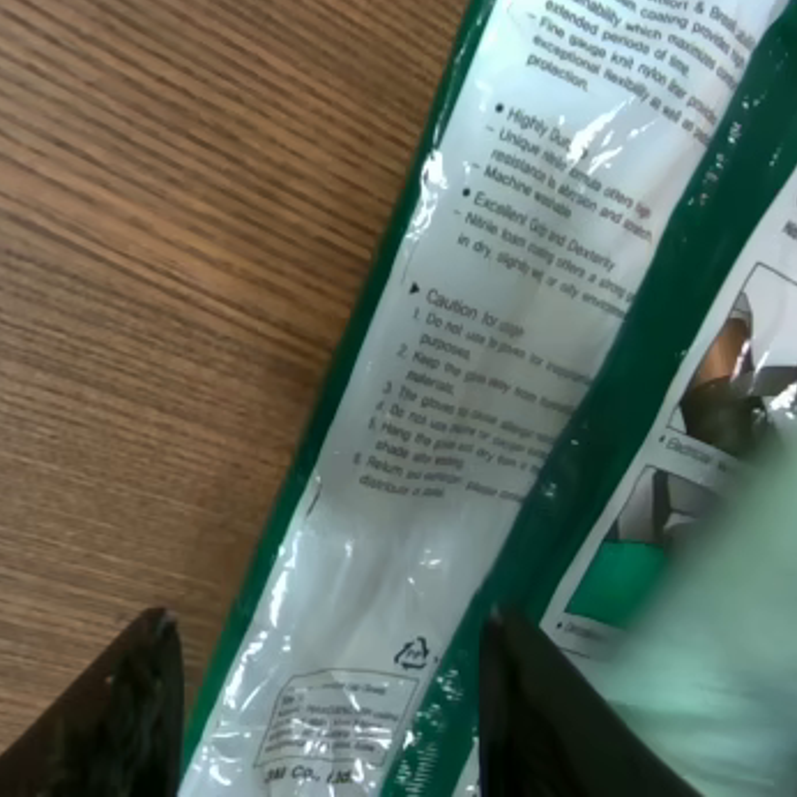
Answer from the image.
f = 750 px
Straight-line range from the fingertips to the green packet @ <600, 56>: 10.9 cm.
